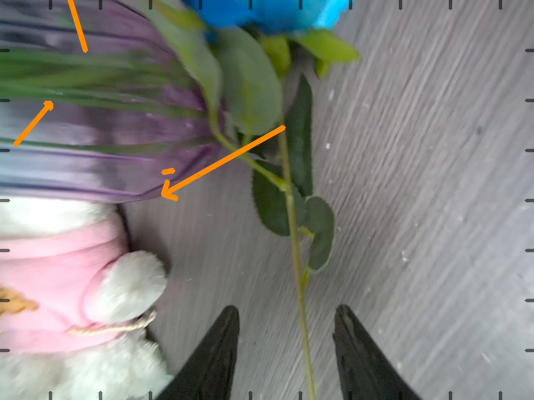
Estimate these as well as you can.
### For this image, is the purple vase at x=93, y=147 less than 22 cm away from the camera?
yes

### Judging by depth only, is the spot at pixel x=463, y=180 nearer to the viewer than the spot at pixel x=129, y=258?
yes

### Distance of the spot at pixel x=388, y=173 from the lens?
~9.3 cm

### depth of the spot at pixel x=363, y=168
~9.8 cm

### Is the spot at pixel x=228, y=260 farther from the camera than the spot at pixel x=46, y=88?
yes

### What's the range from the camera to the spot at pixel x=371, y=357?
~6.9 cm

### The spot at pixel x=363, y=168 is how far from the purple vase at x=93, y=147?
~11.4 cm

